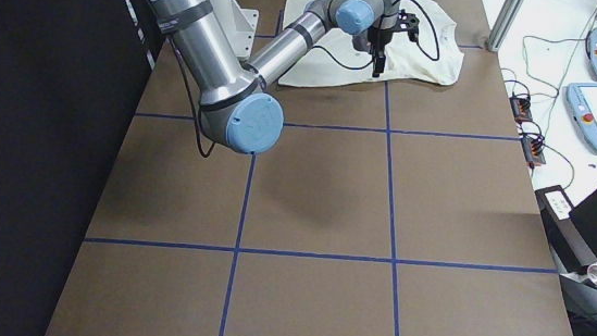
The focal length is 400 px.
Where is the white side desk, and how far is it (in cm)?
(542, 42), 162.1 cm
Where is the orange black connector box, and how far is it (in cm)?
(520, 106), 138.3 cm
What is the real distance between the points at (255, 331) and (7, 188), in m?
0.61
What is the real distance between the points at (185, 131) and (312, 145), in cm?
39.4
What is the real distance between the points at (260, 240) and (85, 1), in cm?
76.7
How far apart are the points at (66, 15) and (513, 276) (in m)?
1.26
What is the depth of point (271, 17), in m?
1.54
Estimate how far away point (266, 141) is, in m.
0.75
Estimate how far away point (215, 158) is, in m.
1.18
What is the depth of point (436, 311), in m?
0.94
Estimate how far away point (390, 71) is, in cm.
135.1
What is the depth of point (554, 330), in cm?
91.4
